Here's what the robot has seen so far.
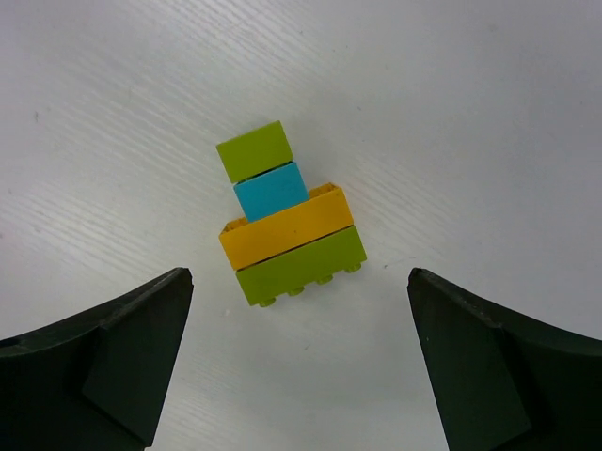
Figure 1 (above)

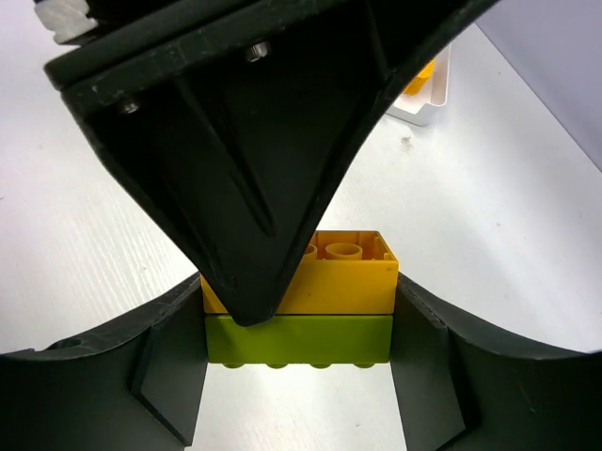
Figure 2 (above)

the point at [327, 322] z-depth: 4.9 in.
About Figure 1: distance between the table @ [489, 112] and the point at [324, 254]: 4.8 in.
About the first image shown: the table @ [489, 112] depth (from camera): 8.0 in.
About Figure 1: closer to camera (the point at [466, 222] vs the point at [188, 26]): The point at [188, 26].
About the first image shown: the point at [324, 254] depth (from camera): 7.2 in.
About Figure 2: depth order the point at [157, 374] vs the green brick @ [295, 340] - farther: The green brick @ [295, 340].
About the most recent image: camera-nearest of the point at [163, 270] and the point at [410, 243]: The point at [163, 270].
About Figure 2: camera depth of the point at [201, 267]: 4.0 in.
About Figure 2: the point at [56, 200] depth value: 12.3 in.
